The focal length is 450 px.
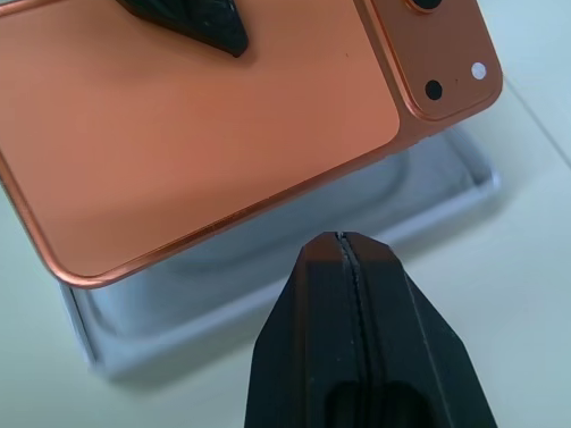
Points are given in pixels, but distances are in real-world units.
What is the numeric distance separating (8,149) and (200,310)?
10.2cm

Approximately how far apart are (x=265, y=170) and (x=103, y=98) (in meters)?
0.049

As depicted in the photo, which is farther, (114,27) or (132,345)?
(132,345)

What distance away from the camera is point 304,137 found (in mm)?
140

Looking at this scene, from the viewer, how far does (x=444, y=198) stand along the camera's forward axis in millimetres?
235

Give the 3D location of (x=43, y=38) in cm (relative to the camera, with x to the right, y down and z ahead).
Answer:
(-6.5, -4.7, 12.1)

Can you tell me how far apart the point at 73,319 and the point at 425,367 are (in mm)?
169

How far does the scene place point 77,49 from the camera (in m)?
0.124

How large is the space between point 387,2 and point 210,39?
65 mm

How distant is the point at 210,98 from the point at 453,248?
0.150 meters

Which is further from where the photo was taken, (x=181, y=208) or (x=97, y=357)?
(x=97, y=357)

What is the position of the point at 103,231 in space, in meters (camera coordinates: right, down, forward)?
(-0.050, 0.005, 0.124)

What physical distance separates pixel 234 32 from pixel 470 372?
0.105 m

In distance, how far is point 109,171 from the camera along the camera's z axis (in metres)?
0.124

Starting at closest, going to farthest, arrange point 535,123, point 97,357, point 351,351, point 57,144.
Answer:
1. point 351,351
2. point 57,144
3. point 97,357
4. point 535,123

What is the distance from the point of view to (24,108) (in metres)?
0.120

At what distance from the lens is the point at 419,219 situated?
0.227 m

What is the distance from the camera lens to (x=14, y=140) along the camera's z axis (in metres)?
0.118

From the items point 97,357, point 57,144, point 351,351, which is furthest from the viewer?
point 97,357

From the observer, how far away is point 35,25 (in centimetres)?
12.0

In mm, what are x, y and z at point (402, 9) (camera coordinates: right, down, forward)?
(40, -70, 152)

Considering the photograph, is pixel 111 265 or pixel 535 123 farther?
pixel 535 123

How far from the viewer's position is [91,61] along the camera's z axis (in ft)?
0.409
